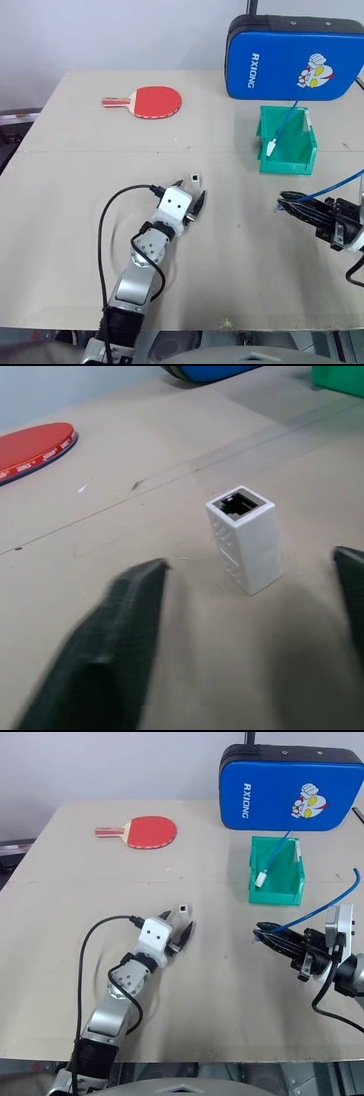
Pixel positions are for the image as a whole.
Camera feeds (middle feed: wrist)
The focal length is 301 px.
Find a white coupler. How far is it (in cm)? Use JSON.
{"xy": [242, 536], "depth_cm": 9.4}
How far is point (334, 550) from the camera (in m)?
0.104
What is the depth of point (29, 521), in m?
0.191
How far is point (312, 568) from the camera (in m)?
0.111
